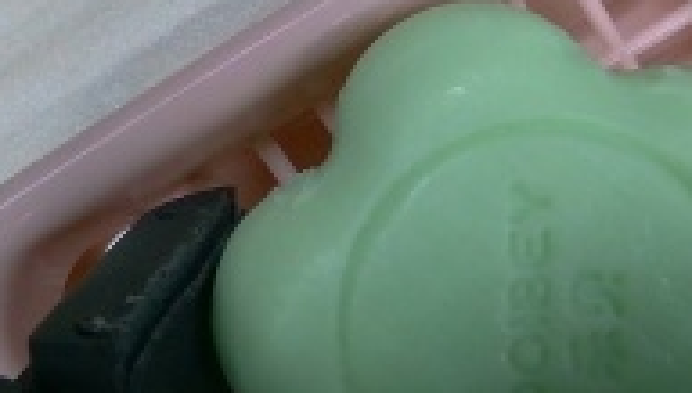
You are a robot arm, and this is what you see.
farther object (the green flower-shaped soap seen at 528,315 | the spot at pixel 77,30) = The spot at pixel 77,30
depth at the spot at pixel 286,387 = 7.3 cm
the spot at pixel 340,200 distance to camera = 7.2 cm
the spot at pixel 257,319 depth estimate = 7.4 cm
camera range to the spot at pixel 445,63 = 7.0 cm
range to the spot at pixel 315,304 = 7.2 cm
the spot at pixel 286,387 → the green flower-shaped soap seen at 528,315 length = 2.3 cm
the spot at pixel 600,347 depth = 7.0 cm
